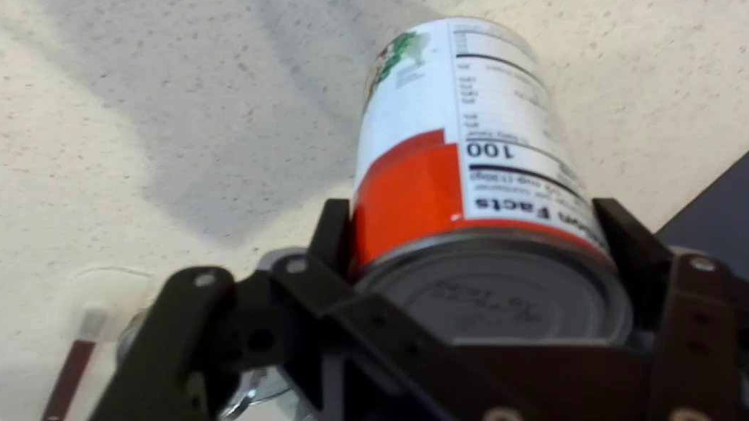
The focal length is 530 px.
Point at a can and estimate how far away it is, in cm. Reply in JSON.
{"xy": [483, 253], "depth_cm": 12.1}
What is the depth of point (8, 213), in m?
0.347
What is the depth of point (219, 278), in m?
0.111
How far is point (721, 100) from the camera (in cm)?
35.8
